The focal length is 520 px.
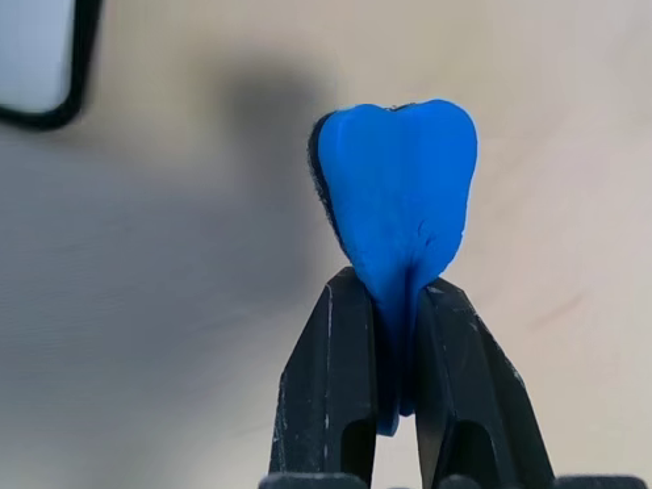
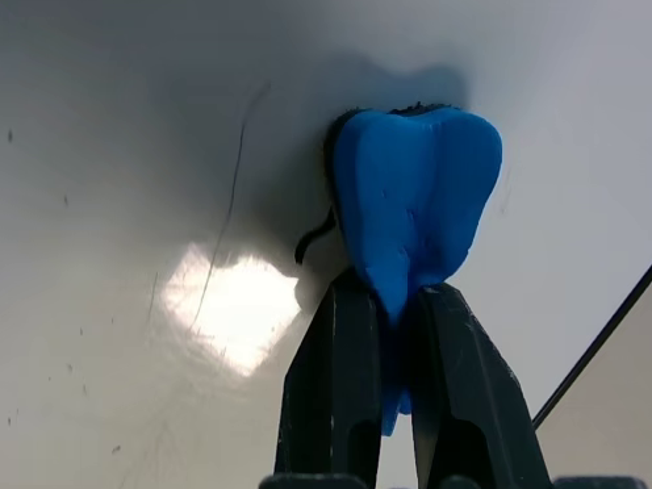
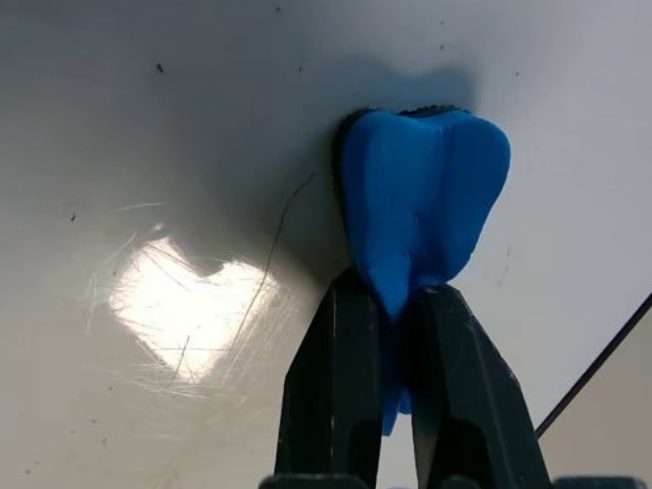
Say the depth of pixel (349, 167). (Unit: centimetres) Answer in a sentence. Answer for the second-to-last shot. It's 10.1 cm away.
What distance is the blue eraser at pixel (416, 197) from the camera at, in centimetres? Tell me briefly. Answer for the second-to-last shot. Somewhere near 10.4 cm.
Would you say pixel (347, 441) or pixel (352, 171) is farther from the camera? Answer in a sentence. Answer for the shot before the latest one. I think pixel (352, 171).
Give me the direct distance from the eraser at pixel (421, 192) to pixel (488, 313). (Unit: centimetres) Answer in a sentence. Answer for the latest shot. The distance is about 7.5 cm.
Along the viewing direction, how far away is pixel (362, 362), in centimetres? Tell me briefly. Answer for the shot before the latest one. Around 9.3 cm.
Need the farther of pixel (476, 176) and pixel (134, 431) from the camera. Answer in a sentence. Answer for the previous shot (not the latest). Pixel (134, 431) is the farther one.
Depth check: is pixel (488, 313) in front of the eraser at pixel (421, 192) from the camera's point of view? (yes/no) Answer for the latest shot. No
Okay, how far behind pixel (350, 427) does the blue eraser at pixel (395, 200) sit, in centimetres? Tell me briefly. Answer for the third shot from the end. Just about 2.8 cm.
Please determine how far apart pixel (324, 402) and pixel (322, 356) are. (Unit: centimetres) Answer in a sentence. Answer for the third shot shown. It comes to 1.1 cm.
